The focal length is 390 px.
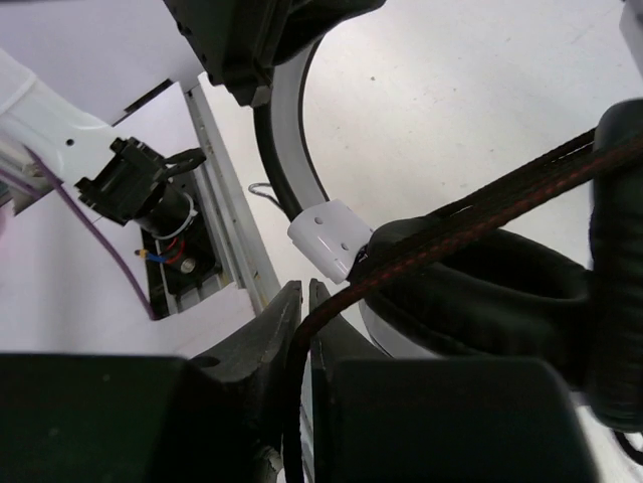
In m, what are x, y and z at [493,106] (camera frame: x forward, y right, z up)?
(0.396, 0.175, 0.143)

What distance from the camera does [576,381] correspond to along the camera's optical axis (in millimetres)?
106

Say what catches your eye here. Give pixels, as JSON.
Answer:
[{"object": "ear cup", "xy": [522, 292]}, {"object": "braided cord", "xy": [472, 221]}]

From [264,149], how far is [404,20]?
0.439 meters

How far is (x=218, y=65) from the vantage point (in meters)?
0.113

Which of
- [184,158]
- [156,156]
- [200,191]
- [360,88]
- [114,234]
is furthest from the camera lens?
[114,234]

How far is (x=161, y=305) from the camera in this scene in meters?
0.455

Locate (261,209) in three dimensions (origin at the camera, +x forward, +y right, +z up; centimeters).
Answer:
(46.0, -7.0, 4.4)

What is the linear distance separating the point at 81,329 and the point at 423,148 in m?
0.465

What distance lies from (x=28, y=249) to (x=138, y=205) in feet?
1.182

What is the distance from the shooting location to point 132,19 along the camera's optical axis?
0.581 m

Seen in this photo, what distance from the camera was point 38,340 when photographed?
516 mm

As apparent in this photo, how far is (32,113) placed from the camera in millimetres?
313

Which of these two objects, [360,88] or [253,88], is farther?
[360,88]

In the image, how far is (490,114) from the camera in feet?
1.292

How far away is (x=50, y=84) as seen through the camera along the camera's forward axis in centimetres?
60.3

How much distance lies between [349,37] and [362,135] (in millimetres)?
183

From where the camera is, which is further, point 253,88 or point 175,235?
point 175,235
